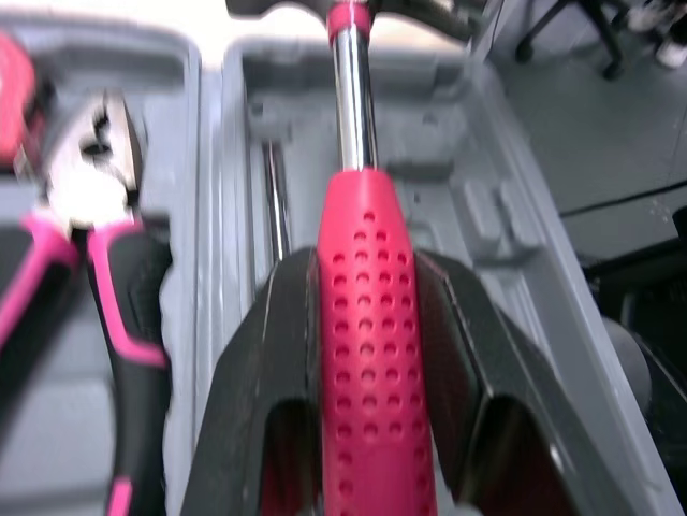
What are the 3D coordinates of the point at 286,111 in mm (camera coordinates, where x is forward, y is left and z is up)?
(173, 24, 61)

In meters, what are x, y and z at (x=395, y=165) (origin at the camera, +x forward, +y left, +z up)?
(0.173, -0.021, 0.038)

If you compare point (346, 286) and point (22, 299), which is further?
point (22, 299)

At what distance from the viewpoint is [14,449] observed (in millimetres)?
108

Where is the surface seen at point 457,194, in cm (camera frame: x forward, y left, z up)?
(17.1, -4.6, 2.6)

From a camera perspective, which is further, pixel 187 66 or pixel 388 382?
pixel 187 66

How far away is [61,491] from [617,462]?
158 mm

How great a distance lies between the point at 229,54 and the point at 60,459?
6.17 inches

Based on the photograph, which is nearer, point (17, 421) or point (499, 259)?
point (17, 421)

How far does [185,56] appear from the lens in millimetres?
173

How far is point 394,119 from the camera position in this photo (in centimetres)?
18.7

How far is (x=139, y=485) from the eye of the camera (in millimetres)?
104

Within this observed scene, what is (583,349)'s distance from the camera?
5.61 inches

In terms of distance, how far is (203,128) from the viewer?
0.520ft

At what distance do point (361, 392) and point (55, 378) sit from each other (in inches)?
3.78

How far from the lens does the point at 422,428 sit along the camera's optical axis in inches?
2.87

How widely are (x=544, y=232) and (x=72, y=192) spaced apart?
0.175 m

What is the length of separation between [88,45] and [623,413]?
0.237 meters

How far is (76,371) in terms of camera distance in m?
0.118

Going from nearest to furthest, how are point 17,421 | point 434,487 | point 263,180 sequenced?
1. point 434,487
2. point 17,421
3. point 263,180

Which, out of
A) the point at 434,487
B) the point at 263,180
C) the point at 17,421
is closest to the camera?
the point at 434,487

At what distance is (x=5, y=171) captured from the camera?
0.144 metres

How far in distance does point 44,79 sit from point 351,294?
0.517 ft
